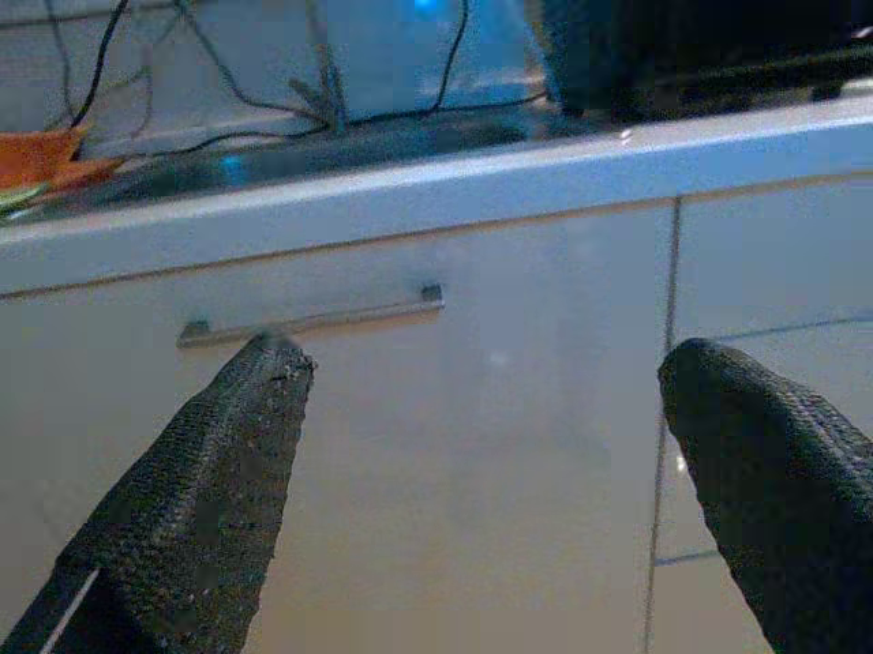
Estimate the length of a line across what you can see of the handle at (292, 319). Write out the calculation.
Physical size ≈ 19.4 cm
Endpoints: (179, 337), (442, 297)
Size in the image = √((442 - 179)² + (337 - 297)²) = 266 px
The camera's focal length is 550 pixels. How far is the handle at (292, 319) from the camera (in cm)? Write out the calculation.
Depth = focal length · physical size / size in the image = 550 · 19.4 / 266 = 40.1 cm
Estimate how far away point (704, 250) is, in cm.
42.1
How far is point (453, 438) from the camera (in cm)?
47.4
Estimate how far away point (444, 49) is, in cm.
81.3
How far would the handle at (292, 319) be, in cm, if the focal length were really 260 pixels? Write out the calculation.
Depth = focal length · physical size / size in the image = 260 · 19.4 / 266 = 19.0 cm
